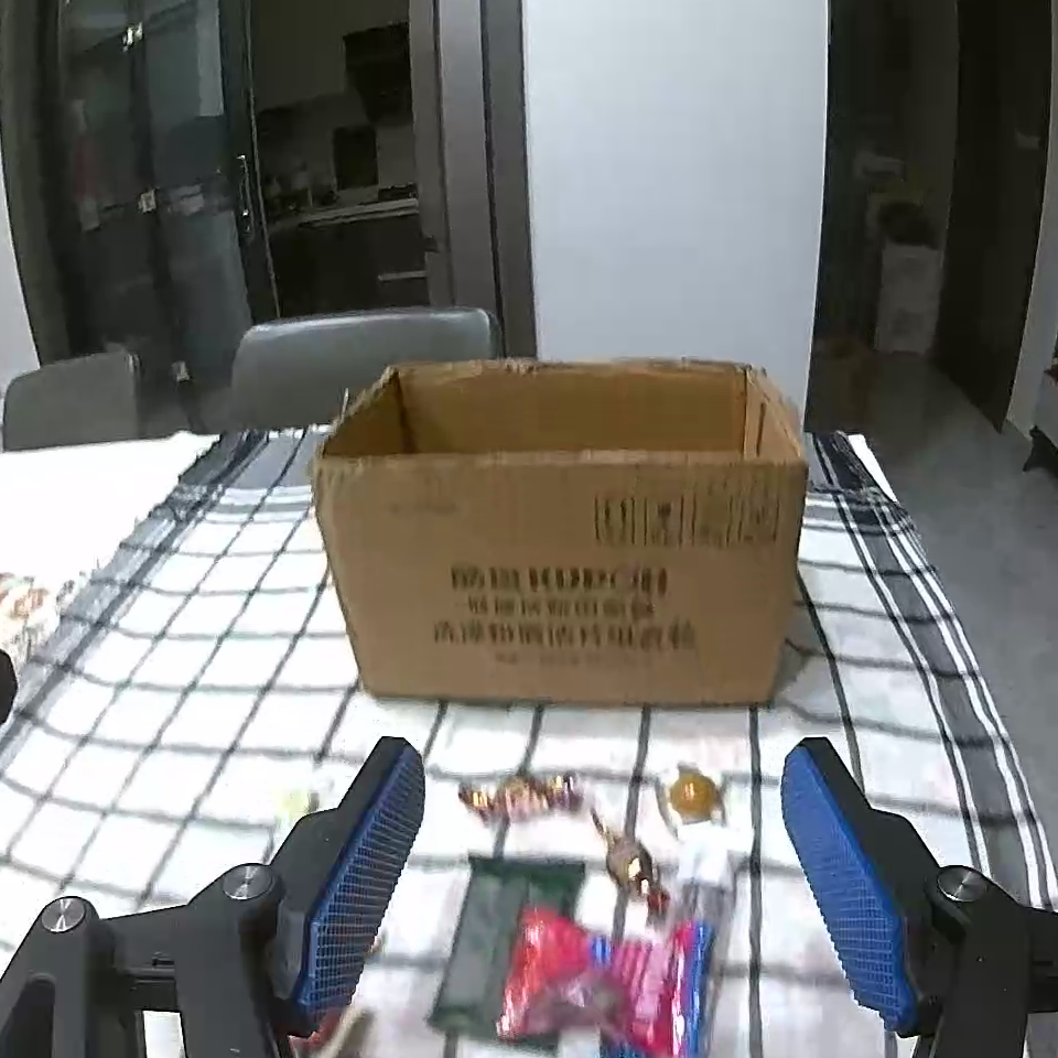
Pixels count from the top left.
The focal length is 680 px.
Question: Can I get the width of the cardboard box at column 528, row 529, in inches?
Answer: 9.0 in.

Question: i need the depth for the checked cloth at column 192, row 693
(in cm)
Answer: 38.6 cm.

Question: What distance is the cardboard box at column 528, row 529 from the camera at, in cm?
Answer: 31.0 cm.

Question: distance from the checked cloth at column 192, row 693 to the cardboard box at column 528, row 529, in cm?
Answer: 27.0 cm.

